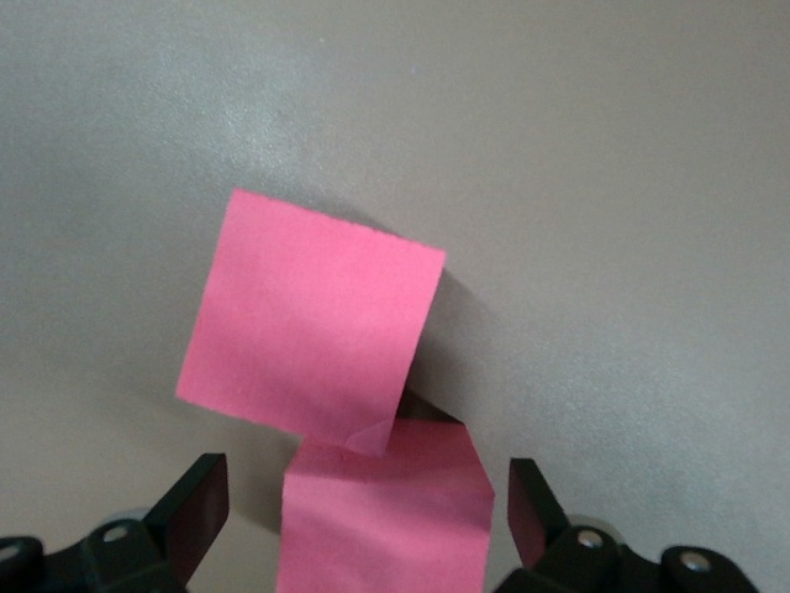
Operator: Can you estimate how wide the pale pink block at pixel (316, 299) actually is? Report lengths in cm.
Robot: 5.8 cm
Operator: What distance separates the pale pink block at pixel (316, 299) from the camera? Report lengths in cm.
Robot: 12.7 cm
